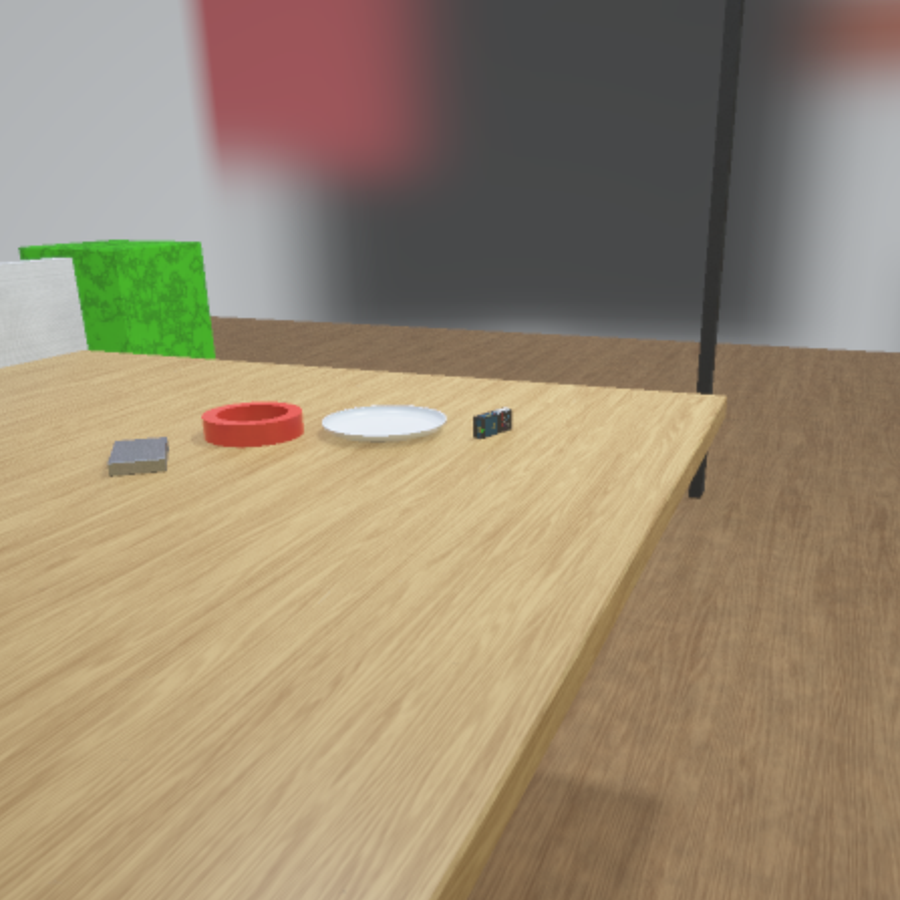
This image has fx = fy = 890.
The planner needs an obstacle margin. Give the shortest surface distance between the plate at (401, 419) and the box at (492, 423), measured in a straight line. around 0.035 m
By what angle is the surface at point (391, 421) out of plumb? around 88°
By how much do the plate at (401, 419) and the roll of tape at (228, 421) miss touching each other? around 0.021 m
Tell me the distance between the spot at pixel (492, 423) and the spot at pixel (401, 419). around 0.122 m
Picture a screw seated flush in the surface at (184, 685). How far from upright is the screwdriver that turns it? around 0°
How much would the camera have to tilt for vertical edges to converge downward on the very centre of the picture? around 74°
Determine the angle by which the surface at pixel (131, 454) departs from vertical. around 88°
